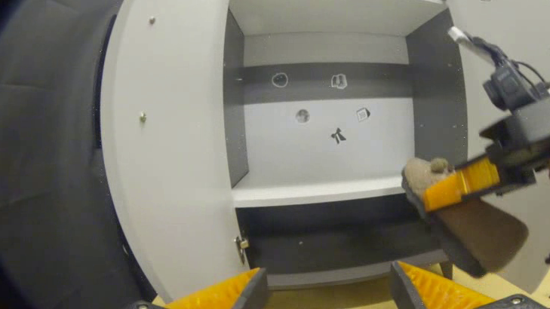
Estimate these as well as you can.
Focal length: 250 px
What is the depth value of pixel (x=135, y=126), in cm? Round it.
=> Looks like 16 cm.
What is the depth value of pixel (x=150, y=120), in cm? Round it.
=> Looks like 18 cm.
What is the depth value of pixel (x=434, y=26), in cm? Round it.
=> Looks like 41 cm.
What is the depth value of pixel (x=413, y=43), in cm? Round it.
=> Looks like 52 cm.
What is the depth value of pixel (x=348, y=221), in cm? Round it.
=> Looks like 64 cm.
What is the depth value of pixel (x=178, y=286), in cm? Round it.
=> Looks like 18 cm.
